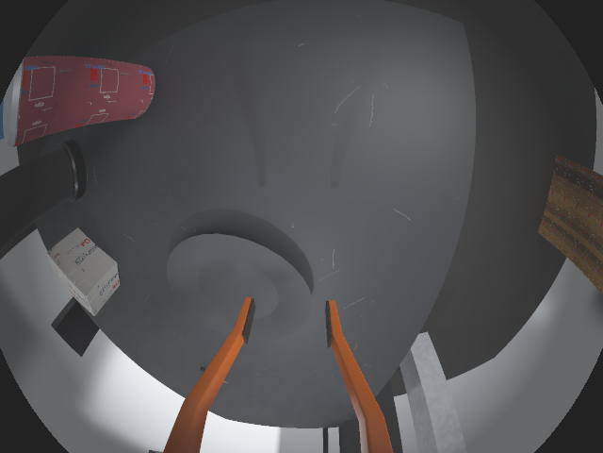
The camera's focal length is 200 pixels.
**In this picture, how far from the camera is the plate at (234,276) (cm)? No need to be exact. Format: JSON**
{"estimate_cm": 21}

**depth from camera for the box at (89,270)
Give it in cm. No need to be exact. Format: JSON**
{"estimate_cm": 17}

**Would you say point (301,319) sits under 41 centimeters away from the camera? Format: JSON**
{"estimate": true}

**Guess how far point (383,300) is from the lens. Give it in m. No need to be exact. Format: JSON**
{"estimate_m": 0.22}

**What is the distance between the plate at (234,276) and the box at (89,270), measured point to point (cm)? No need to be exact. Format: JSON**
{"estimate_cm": 24}

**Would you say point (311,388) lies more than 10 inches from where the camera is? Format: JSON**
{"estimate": true}

